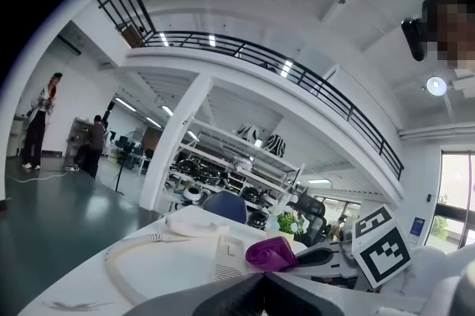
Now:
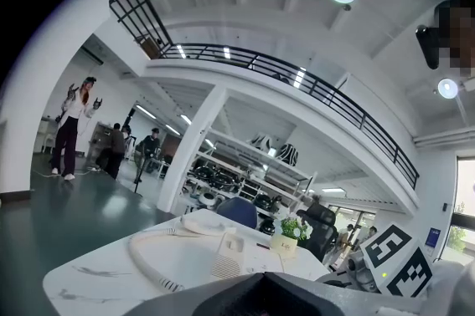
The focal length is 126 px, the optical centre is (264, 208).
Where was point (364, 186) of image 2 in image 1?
[350, 178]
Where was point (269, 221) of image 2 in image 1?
[257, 213]
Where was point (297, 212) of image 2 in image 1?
[289, 205]
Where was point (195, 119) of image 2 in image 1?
[177, 110]
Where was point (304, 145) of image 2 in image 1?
[291, 136]
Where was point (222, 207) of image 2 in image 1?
[209, 202]
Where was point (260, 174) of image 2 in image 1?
[246, 166]
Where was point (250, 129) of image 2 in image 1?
[235, 119]
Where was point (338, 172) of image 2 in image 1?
[324, 164]
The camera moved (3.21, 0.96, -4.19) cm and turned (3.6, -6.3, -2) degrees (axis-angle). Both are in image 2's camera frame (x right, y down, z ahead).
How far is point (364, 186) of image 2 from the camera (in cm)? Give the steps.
Match in image 1: (350, 178)
Lens distortion: too large to triangulate
Depth by eye: about 317.4 cm
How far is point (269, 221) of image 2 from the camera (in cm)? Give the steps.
Match in image 1: (257, 213)
Lens distortion: small
With the camera's turn undone = (257, 213) rotated by (-3.6, 6.3, 2) degrees = (271, 221)
Disparity in x = 271 - 269 = 2 px, too small to triangulate
Depth by eye: about 221.5 cm
